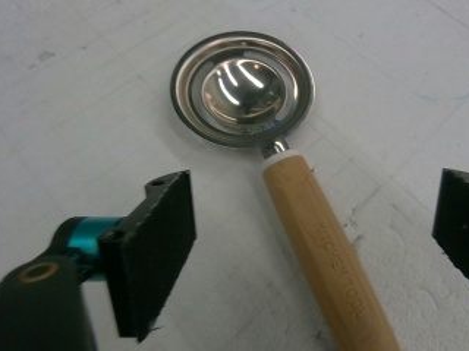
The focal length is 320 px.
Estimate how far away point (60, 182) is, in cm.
15.0
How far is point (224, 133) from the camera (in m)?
0.159
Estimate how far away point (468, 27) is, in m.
0.206
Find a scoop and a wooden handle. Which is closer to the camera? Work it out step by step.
Scoop: pixel (241, 79), depth ≈ 17.0 cm
Wooden handle: pixel (334, 272), depth ≈ 12.3 cm
Compare the depths: 12.3 < 17.0
Closer to the camera: wooden handle
